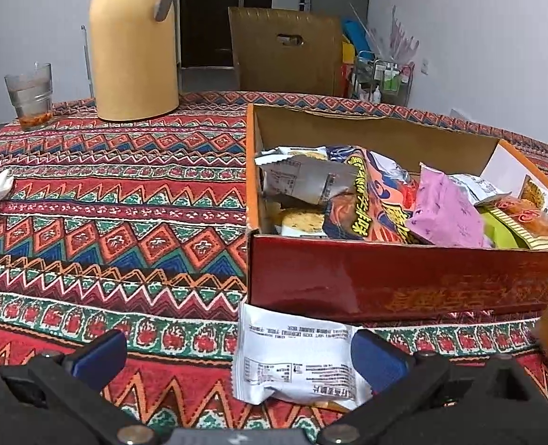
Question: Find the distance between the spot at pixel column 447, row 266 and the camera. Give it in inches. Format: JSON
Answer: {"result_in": 8}

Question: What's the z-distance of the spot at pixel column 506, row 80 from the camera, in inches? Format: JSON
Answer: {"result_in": 42}

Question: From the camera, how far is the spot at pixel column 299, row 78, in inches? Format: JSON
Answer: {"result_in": 44}

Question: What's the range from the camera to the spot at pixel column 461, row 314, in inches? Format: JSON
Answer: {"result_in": 9}

